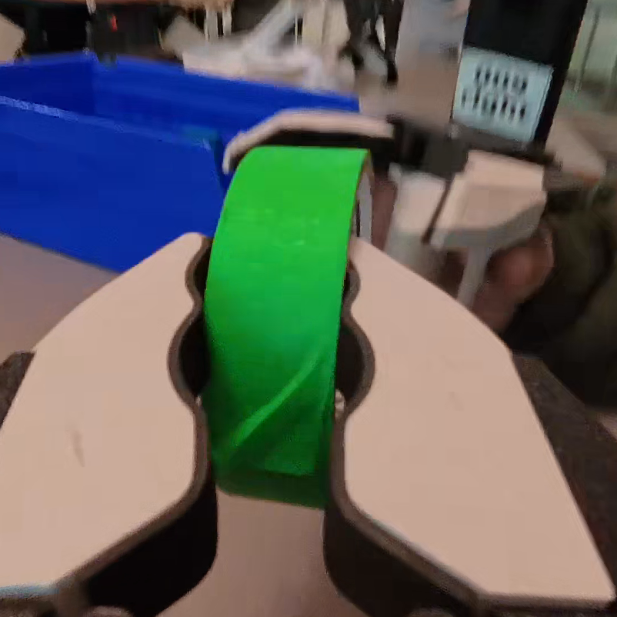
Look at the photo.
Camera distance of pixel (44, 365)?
It's about 8.8 cm away.
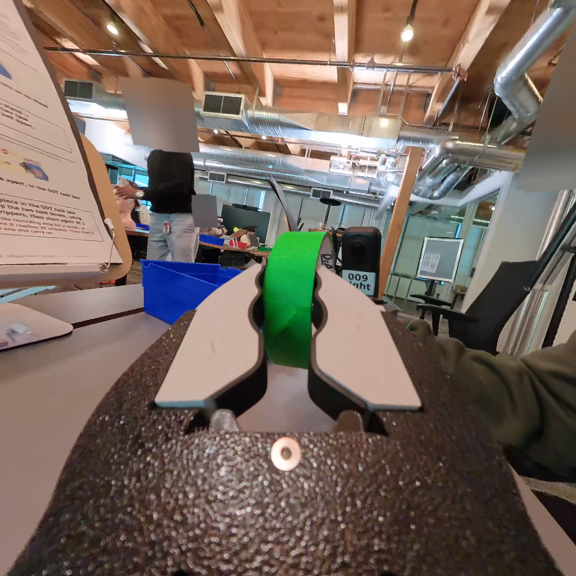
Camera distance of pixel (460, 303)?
It's about 487.0 cm away.
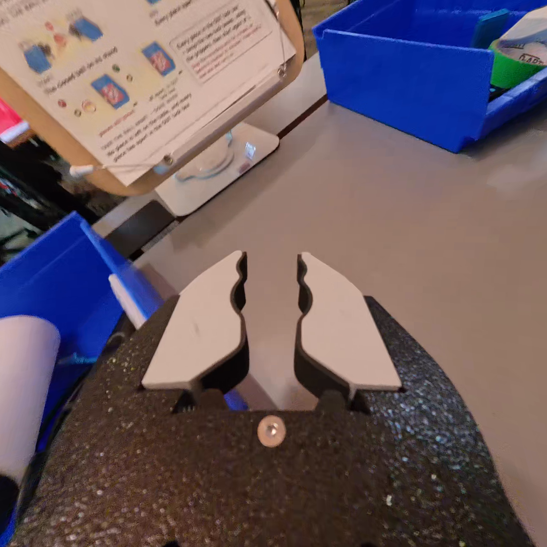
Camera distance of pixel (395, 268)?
It's about 23.2 cm away.
